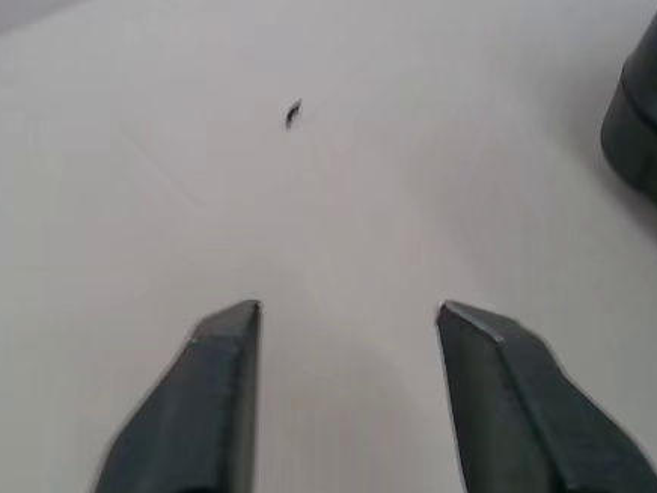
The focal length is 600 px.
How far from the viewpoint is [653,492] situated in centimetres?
6.2

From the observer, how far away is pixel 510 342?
0.077 metres

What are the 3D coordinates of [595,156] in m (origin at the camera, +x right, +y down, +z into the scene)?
(0.090, -0.030, 0.206)

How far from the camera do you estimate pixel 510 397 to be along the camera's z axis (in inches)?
2.74

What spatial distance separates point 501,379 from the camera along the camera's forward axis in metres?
0.073

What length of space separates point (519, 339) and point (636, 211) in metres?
0.141

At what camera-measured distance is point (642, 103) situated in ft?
0.616

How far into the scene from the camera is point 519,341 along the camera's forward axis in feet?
0.255

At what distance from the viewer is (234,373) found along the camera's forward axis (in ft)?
0.227

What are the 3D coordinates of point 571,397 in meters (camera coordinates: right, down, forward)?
(0.028, 0.017, 0.068)

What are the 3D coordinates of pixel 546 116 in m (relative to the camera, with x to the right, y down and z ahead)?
(0.075, -0.045, 0.213)

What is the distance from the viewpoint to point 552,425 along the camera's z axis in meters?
0.064

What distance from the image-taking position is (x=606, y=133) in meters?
0.200
